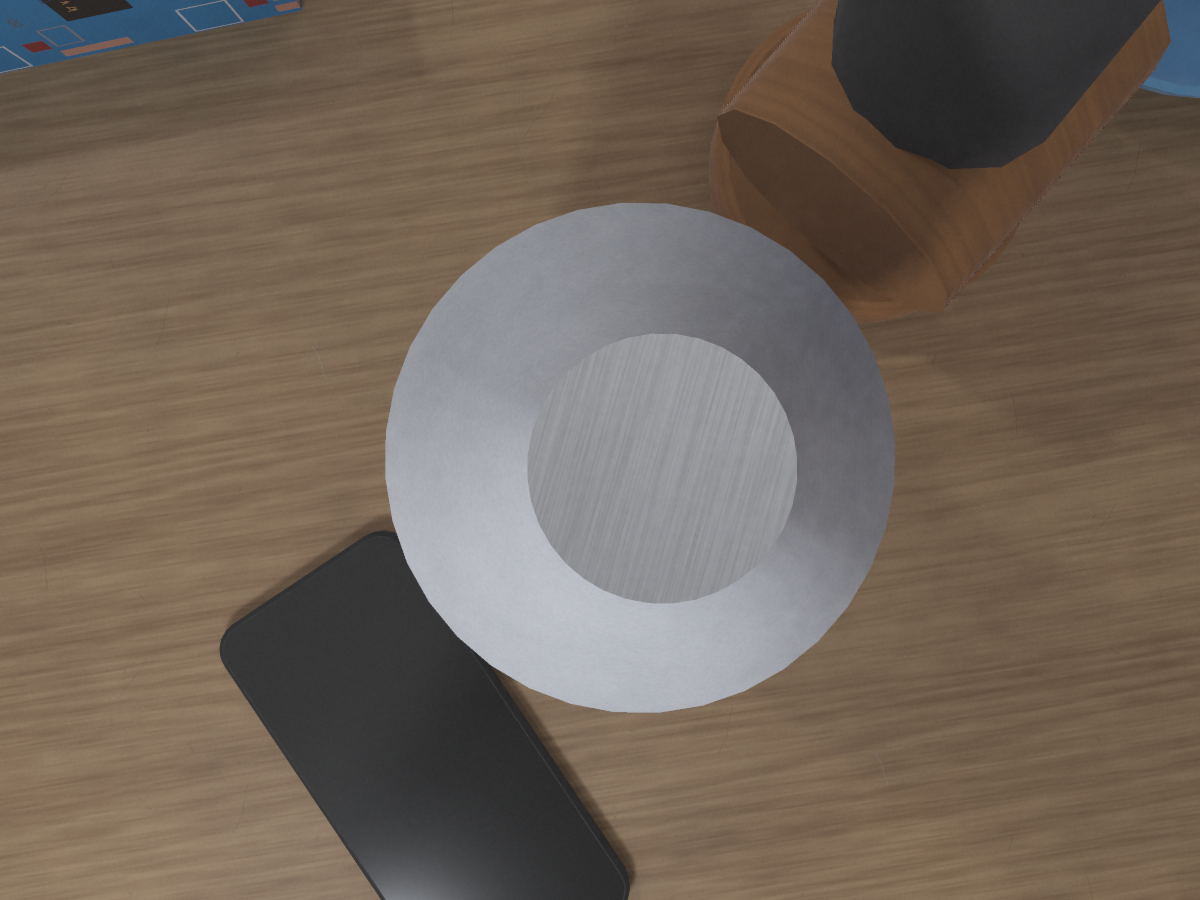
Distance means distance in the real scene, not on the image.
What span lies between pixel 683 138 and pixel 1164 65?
165mm

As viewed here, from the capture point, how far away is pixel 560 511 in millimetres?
142

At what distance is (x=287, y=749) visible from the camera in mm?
446

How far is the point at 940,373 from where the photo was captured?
45.3 centimetres

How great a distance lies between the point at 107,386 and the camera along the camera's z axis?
0.453 metres

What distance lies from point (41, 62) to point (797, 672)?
0.341 meters

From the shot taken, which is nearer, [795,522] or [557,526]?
[557,526]

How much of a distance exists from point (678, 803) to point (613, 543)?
0.334 m

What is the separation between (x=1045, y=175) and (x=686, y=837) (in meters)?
0.257

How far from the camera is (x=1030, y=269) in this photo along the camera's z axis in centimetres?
45.3

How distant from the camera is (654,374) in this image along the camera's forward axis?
0.466 feet

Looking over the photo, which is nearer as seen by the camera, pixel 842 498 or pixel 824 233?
pixel 842 498

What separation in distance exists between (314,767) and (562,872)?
0.094 m

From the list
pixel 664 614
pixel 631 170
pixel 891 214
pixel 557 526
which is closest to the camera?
pixel 557 526

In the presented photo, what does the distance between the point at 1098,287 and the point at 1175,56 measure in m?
0.082

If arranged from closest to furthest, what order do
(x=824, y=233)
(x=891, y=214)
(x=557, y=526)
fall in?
1. (x=557, y=526)
2. (x=891, y=214)
3. (x=824, y=233)

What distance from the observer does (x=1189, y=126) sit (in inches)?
17.80

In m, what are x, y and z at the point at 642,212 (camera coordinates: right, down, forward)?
(0.007, -0.040, 0.216)

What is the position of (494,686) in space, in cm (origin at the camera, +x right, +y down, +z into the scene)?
(-3.7, 8.2, 44.6)

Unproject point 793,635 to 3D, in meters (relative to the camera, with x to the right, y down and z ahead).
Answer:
(0.032, 0.030, 0.210)

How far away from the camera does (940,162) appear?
0.307 metres

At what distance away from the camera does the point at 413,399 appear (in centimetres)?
21.1
